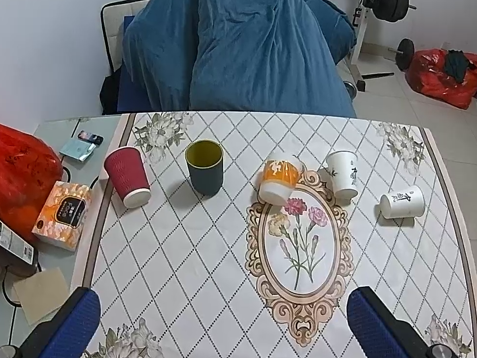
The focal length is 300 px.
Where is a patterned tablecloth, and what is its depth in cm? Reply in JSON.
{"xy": [201, 284], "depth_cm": 53.0}
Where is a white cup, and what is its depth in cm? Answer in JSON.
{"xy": [342, 174], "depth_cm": 57.8}
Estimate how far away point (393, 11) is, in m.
1.425
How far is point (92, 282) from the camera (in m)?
0.532
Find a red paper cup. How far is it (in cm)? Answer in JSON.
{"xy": [127, 177], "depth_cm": 57.8}
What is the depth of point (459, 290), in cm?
48.4
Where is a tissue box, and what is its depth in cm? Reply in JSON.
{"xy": [63, 214], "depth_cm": 55.0}
